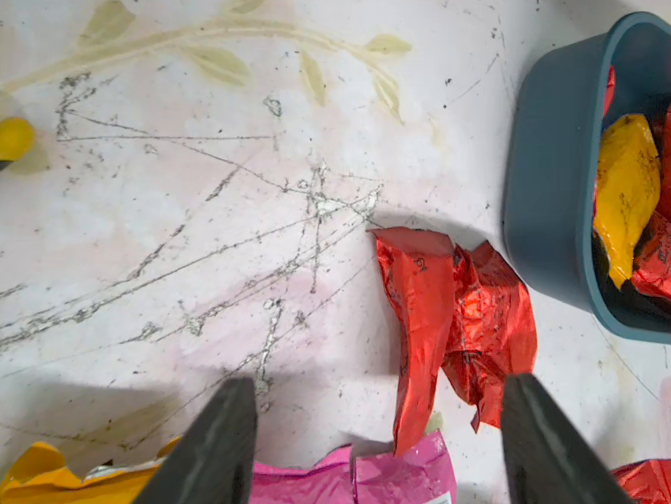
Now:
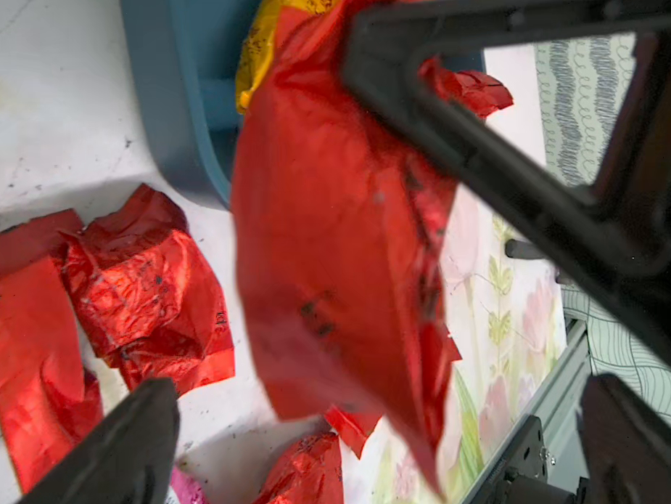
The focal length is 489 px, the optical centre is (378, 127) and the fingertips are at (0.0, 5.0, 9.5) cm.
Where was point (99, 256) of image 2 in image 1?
[478, 274]
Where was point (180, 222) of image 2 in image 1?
[517, 280]
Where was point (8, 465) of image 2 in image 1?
[371, 392]
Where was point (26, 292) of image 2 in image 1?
[438, 274]
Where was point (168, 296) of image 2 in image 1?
[500, 332]
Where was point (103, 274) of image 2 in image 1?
[479, 288]
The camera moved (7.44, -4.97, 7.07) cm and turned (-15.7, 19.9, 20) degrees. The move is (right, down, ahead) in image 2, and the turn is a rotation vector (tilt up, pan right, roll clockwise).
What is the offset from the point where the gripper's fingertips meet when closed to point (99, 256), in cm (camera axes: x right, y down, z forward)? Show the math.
Same point in image 1: (478, 274)
Lens distortion: small
Without the rotation = (478, 274) rotated by (15.7, -19.9, -20) degrees = (327, 124)
Disparity in x = 327 - 99 = 228 px
Pixels from centre = 327 - 378 = -51 px
Depth = (focal length · move right - pixels from centre · move ahead) / disparity = (489 · 7.44 - (-51) · 7.07) / 228 = (3638.16 - (-360.57)) / 228 = 3998.73 / 228 = 17.5 cm
Right of the camera ≈ -10.0 cm
Down from the camera ≈ 4.3 cm
From the fingertips = (right, down, depth) - fingertips = (-10.0, 4.3, 17.5) - (0.0, 5.0, 9.5) = (-10.0, -0.7, 8.0) cm
Is that point where the fingertips would close? no
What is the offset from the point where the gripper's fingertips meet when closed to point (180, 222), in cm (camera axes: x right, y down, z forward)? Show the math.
Same point in image 1: (517, 280)
Lens distortion: small
Without the rotation = (517, 280) rotated by (15.7, -19.9, -20) degrees = (362, 116)
Disparity in x = 362 - 180 = 182 px
Pixels from centre = 362 - 378 = -16 px
Depth = (focal length · move right - pixels from centre · move ahead) / disparity = (489 · 7.44 - (-16) · 7.07) / 182 = (3638.16 - (-113.12)) / 182 = 3751.28 / 182 = 20.6 cm
Right of the camera ≈ -8.3 cm
Down from the camera ≈ 3.7 cm
From the fingertips = (right, down, depth) - fingertips = (-8.3, 3.7, 20.6) - (0.0, 5.0, 9.5) = (-8.3, -1.3, 11.1) cm
Is that point where the fingertips would close? no
